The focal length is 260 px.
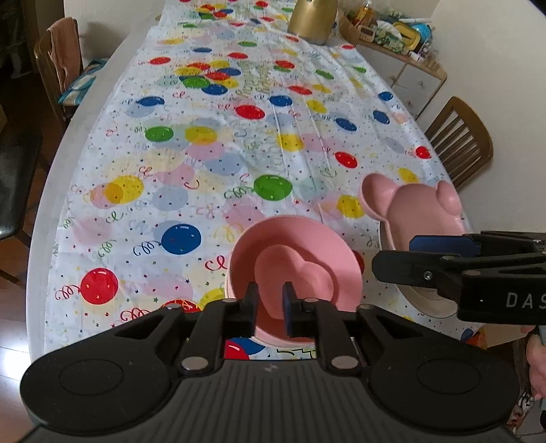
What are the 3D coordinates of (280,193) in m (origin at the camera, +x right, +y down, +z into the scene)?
(0.014, -0.045, 0.343)

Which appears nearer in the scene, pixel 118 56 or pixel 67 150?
pixel 67 150

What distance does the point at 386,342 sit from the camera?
0.212 feet

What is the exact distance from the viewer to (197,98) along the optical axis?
1.335 feet

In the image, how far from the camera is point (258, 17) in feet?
2.216

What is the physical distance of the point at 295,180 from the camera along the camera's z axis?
1.182 feet

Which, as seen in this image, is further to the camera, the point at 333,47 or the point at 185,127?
the point at 333,47

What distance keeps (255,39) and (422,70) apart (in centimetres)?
87.9

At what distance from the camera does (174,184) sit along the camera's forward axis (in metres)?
0.314

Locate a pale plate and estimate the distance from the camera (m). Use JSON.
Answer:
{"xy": [426, 301], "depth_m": 0.286}

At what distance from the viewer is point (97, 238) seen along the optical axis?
25.3 centimetres

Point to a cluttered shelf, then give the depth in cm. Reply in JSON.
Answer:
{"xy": [392, 37], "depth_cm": 79.5}

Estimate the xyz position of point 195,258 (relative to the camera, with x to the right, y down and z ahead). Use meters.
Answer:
(-0.083, 0.035, 0.275)

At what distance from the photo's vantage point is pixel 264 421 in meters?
0.042

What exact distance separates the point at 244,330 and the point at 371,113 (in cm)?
57.5

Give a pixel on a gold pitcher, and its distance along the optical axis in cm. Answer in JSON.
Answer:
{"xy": [312, 20], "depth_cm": 60.0}

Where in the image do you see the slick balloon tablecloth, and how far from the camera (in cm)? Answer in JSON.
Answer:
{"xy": [212, 143], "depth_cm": 36.0}

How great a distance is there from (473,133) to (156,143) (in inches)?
49.60

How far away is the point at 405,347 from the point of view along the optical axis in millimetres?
61

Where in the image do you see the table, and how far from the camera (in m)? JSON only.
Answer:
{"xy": [51, 190], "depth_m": 0.263}

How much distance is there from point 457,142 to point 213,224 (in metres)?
1.245

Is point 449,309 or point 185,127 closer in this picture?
point 449,309
